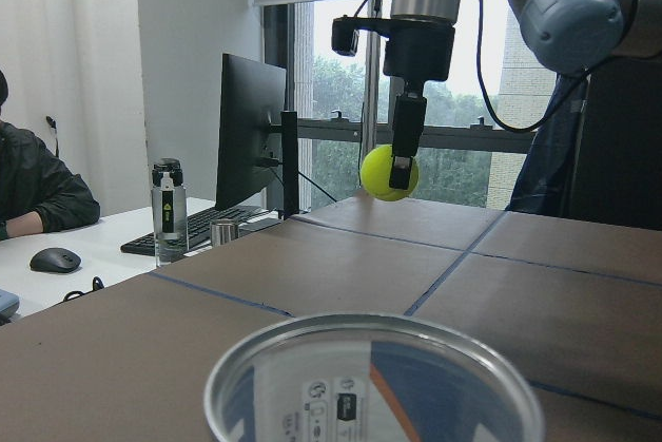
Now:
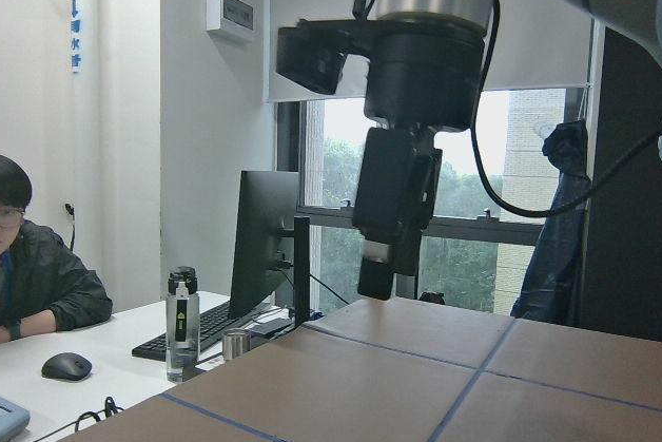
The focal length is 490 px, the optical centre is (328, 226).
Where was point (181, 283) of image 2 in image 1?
[166, 173]
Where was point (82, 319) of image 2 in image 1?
[69, 220]
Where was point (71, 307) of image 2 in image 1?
[57, 208]
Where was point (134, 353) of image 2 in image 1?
[123, 250]
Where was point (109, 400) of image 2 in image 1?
[96, 280]
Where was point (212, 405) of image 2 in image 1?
[199, 280]
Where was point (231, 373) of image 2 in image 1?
[218, 256]
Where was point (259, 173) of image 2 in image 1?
[243, 60]
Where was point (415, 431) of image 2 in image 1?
[400, 299]
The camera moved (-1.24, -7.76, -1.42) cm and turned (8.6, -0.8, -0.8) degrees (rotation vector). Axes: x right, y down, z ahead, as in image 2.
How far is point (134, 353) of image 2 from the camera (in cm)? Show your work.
Match in image 1: (123, 250)
Lens distortion: small
With the camera's turn undone = (123, 250) rotated by (-8.6, 0.8, 0.8) degrees = (126, 322)
Parallax in y = 322 - 353 = -31 px
Pixels from centre = 322 - 226 = 96 px
Depth = (focal length * move down - pixels from centre * move ahead) / parallax = (490 * (-7.76) - 96 * (-1.42)) / (-31) = (-3802.4 - (-136.32)) / (-31) = -3666.08 / (-31) = 118.3 cm
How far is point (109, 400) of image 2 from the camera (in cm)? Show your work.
Match in image 1: (96, 280)
Lens distortion: small
With the camera's turn undone = (96, 280) rotated by (-8.6, 0.8, 0.8) degrees = (97, 352)
Parallax in y = 352 - 400 = -48 px
Pixels from centre = 352 - 226 = 126 px
Depth = (focal length * move down - pixels from centre * move ahead) / parallax = (490 * (-7.76) - 126 * (-1.42)) / (-48) = (-3802.4 - (-178.92)) / (-48) = -3623.48 / (-48) = 75.5 cm
